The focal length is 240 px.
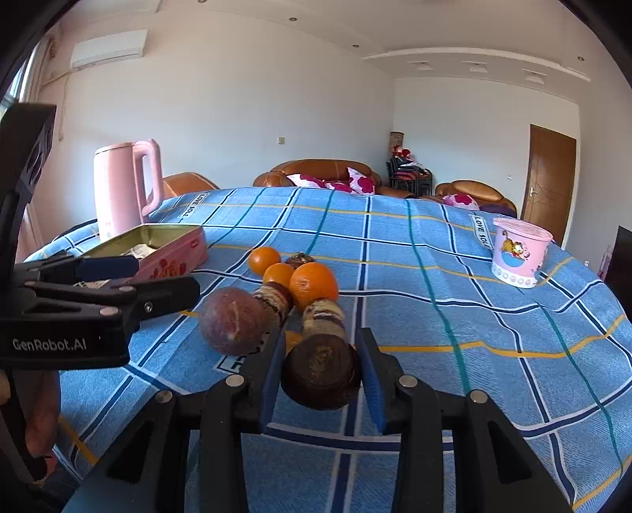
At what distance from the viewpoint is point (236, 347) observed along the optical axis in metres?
0.145

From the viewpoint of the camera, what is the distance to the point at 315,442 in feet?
0.352

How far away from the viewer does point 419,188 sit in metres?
3.531

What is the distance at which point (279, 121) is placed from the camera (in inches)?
97.29

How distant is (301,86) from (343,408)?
3.388m

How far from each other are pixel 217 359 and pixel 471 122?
4535 millimetres

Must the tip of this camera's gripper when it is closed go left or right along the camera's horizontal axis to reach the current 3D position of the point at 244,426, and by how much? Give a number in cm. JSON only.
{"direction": "left", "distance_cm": 2.3}

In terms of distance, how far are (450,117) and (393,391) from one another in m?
4.613

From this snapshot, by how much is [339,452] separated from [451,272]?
0.269 metres

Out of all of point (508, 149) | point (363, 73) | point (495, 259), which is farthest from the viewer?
point (363, 73)

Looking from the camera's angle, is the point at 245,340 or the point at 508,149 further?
the point at 508,149

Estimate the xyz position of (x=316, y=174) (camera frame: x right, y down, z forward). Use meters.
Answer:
(-0.021, -1.172, 2.765)

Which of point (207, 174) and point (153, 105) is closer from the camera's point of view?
point (153, 105)

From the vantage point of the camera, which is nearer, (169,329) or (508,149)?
(169,329)

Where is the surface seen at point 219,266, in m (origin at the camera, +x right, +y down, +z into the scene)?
(-0.126, -0.007, 0.291)

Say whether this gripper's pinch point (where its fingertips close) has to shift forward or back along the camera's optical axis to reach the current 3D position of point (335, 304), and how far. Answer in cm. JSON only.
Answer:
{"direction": "forward", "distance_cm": 5.4}

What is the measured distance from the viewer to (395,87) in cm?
351.9

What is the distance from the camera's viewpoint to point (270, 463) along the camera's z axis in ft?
0.309

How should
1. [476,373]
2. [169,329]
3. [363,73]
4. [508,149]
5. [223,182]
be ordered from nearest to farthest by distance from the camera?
[476,373], [169,329], [223,182], [508,149], [363,73]

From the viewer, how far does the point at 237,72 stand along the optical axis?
1.851 metres

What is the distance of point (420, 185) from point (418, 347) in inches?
157.22

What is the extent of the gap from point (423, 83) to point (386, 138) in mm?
1410

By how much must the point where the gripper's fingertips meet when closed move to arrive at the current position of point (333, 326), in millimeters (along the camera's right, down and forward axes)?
(9, 0, 31)

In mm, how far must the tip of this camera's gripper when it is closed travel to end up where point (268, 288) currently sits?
79

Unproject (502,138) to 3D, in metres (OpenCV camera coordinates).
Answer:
(2.939, -2.129, 2.592)

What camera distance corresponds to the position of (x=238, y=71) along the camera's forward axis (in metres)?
1.855

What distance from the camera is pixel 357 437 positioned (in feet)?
0.357
